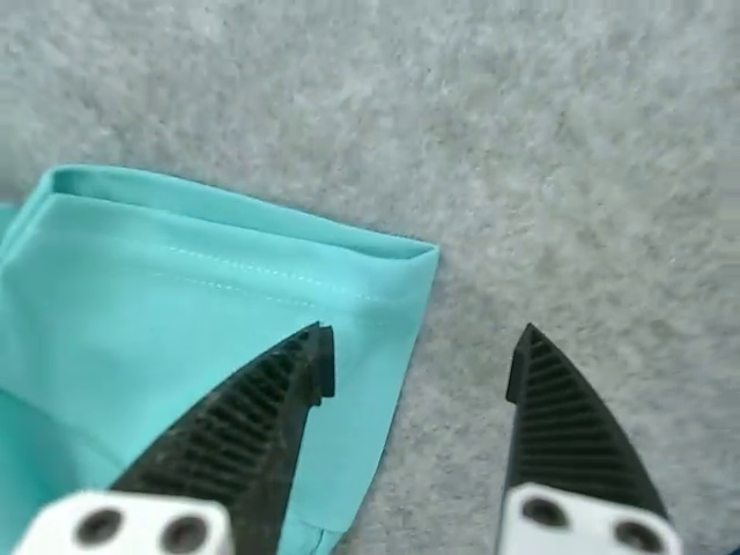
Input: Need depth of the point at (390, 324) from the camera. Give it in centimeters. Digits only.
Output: 15.3
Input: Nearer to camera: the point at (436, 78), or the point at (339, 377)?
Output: point at (436, 78)
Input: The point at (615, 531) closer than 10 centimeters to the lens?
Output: yes
